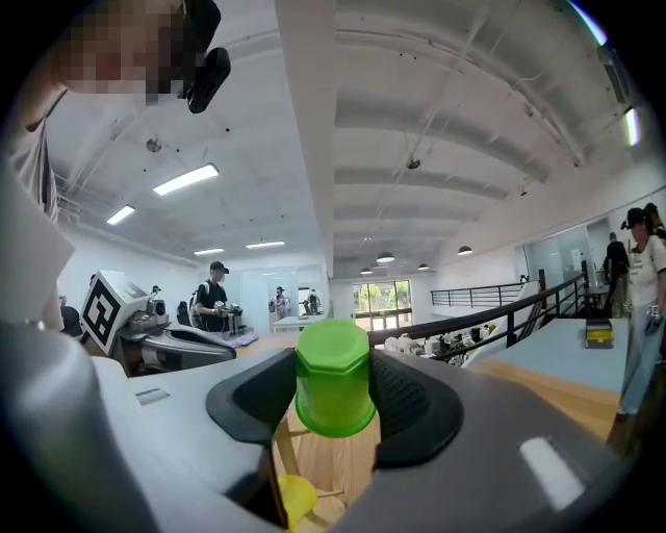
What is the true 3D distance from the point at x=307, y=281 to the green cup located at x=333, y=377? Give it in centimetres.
roughly 564.4 cm
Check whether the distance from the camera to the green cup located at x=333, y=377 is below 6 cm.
no
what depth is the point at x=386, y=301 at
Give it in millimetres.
7190 mm from the camera.
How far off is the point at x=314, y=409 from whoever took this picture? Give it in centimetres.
It's roughly 9.3 cm from the lens.
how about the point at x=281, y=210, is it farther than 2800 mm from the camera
yes
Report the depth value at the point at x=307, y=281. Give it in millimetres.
It's about 5642 mm away.
